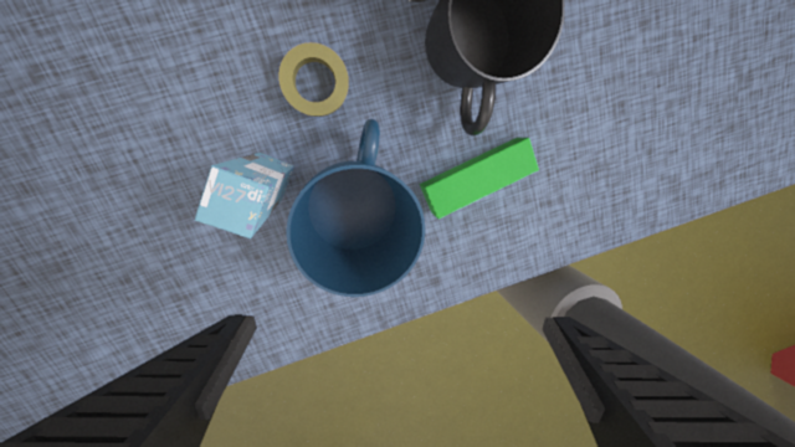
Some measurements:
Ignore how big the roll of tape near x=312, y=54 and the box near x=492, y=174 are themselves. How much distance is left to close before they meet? About 3.8in.
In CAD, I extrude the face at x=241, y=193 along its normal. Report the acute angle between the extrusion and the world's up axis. About 0 degrees.
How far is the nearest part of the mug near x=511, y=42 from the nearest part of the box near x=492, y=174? About 1.1in.
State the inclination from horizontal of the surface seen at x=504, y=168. About 0 degrees.
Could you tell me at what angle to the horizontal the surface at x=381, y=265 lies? About 87 degrees.
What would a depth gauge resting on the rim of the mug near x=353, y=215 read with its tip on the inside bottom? About 3.1in.
